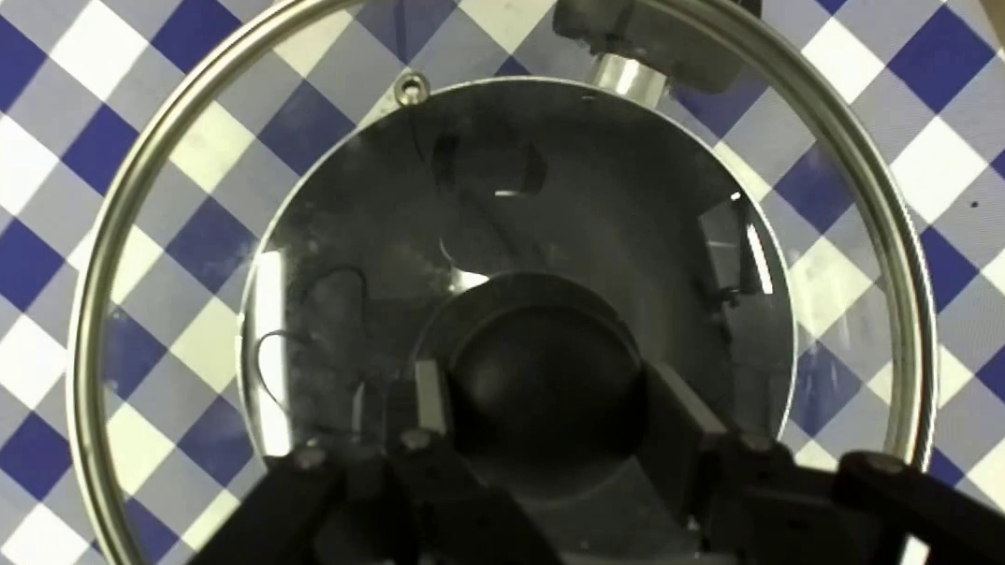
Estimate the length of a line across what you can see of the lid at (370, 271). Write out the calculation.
Physical size ≈ 23.7 cm
Edges: (74, 324), (891, 180)
Size in pixels = sqrt((891 - 74)^2 + (324 - 180)^2) = 830 px
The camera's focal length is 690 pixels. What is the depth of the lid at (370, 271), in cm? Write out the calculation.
Depth = focal length * physical size / size in pixels = 690 * 23.7 / 830 = 19.7 cm
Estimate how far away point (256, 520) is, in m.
0.10
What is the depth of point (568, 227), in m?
0.20
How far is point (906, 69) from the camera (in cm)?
38.1
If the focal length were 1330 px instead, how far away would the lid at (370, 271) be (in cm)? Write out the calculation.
Depth = focal length * physical size / size in pixels = 1330 * 23.7 / 830 = 38.0 cm
